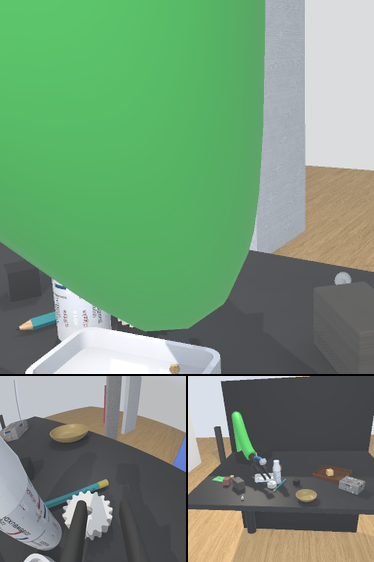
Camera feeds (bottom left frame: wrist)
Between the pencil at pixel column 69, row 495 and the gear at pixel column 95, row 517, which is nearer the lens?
the gear
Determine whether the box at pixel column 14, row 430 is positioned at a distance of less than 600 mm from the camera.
yes
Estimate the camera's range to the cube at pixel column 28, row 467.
15.5 cm
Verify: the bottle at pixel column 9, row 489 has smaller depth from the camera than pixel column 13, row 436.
yes
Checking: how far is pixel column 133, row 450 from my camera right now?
22.7 cm
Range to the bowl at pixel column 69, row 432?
29.5 cm
